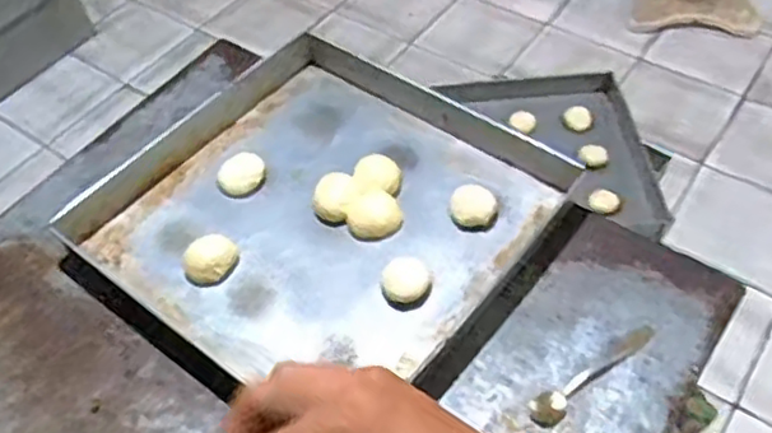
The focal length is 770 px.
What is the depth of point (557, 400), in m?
0.788
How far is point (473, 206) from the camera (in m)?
0.928
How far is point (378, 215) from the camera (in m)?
0.935
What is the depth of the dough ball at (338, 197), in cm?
96.7
